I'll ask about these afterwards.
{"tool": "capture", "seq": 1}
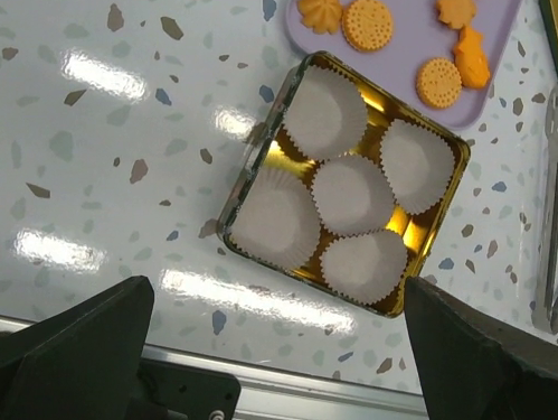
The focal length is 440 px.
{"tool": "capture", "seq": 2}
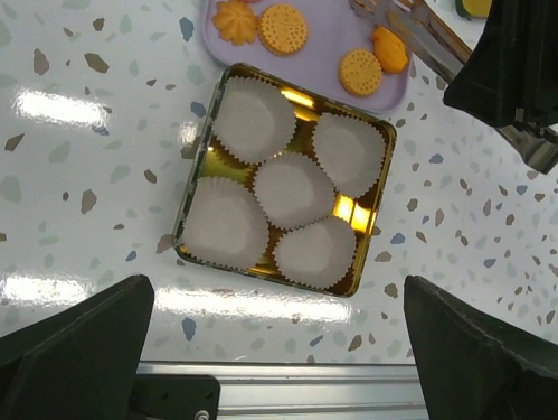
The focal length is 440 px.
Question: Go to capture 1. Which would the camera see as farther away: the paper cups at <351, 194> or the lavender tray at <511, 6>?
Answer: lavender tray

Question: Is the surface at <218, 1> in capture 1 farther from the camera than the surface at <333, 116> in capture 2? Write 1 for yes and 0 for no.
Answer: 0

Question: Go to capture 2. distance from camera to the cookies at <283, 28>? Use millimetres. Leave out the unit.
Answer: 415

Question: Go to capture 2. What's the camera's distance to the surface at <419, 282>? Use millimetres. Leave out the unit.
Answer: 129

